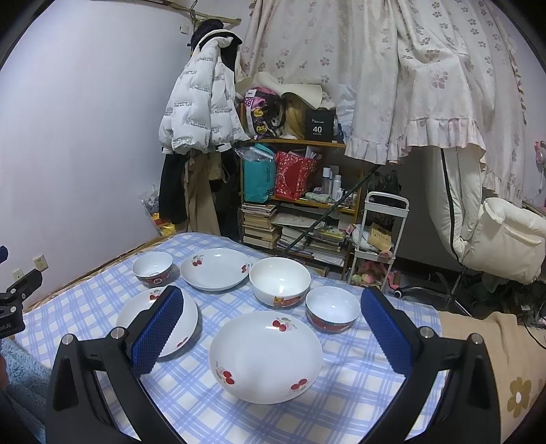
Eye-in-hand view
<question>Is the large white bowl at pixel (280, 280) out past 30 centimetres from the camera?</question>
<answer>yes</answer>
<question>Pick the farther one: the small white cart at pixel (379, 232) or pixel (253, 219).</question>
<answer>pixel (253, 219)</answer>
<question>Is pixel (182, 125) nearer the camera than pixel (191, 240) is?</question>
<answer>no</answer>
<question>By what amount is pixel (447, 165) deeper than pixel (110, 291), in centimeters?</question>
<answer>8.0 centimetres</answer>
<question>camera to pixel (275, 200) distance pls
Report lengths in centimeters.</question>
<answer>125.9 centimetres</answer>
